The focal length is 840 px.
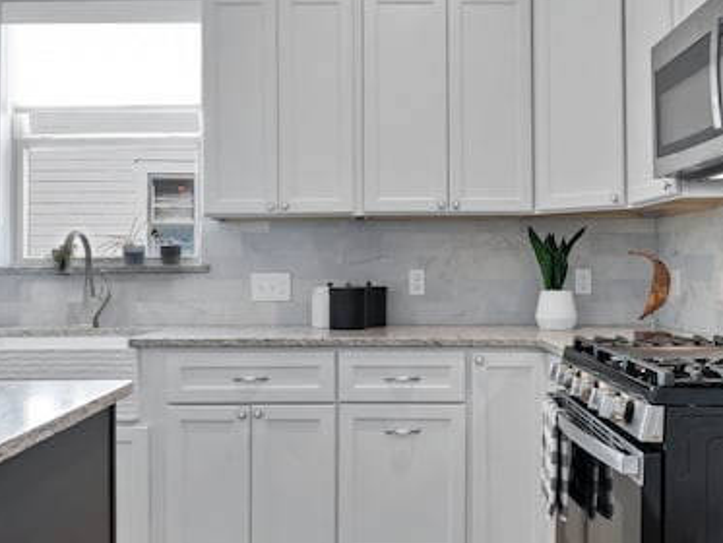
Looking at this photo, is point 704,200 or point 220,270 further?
point 220,270

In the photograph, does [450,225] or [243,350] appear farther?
[450,225]

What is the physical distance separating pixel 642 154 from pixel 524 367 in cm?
86

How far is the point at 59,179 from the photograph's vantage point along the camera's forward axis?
151 inches

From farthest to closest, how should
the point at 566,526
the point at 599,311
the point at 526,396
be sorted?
1. the point at 599,311
2. the point at 526,396
3. the point at 566,526

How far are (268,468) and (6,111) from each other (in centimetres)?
200

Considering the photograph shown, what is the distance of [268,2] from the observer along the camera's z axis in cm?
336

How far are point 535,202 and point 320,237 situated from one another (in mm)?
958

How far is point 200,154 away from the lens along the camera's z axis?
381cm

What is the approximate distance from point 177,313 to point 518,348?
5.13 feet

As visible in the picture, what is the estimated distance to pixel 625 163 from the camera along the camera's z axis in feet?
9.95

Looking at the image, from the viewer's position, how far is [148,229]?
12.5 feet

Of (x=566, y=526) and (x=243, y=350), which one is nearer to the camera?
(x=566, y=526)

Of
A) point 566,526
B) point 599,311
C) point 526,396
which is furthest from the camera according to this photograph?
point 599,311

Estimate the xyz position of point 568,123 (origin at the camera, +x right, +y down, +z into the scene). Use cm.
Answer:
(80, -57, 320)

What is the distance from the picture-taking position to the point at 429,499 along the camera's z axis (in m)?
3.05

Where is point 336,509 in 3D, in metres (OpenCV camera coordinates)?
(-0.09, 0.86, 3.06)

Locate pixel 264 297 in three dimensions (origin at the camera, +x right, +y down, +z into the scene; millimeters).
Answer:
(-423, 114, 3712)

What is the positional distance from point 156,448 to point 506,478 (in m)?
1.28

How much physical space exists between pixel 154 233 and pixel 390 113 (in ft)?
4.05

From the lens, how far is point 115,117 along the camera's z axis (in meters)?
3.81

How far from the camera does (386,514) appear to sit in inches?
121

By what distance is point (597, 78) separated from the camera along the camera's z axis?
310cm
